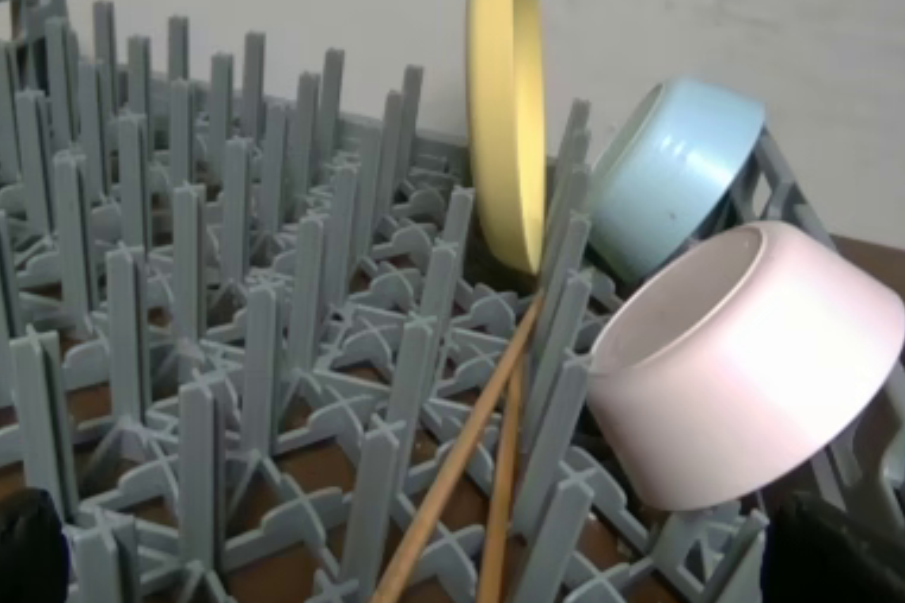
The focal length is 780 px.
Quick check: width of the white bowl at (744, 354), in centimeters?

10.2 centimeters.

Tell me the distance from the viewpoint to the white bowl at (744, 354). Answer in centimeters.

24.1 centimeters.

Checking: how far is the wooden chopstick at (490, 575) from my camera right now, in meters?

0.257 meters.

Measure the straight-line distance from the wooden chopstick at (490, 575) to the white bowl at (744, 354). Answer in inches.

4.3 inches.

